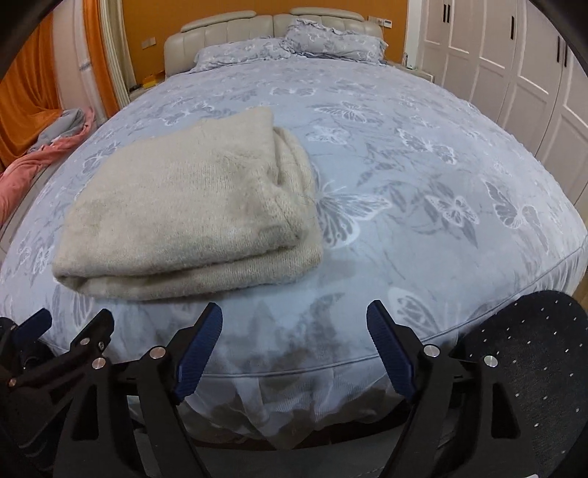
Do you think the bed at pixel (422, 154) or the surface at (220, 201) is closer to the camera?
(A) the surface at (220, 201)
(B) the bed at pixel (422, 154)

A

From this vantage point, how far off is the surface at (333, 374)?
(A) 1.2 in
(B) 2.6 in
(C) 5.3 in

C

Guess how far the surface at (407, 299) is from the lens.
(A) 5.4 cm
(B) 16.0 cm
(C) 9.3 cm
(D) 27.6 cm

B

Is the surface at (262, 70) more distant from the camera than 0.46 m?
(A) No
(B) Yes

B

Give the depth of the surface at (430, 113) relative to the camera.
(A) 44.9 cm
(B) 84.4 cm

A

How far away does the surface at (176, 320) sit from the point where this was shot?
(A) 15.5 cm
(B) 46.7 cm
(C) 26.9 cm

A

